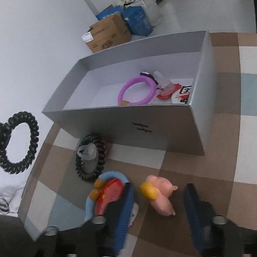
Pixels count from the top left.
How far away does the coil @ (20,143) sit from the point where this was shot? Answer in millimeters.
Approx. 834 millimeters.
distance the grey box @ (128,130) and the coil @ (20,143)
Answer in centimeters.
Approx. 95.4 centimeters.
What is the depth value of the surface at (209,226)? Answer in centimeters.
Approx. 6.3 centimeters.
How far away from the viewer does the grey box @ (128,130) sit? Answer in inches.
Approx. 5.3 inches.
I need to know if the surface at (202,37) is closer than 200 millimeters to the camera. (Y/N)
Y.
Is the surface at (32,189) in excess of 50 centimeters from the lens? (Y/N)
N.
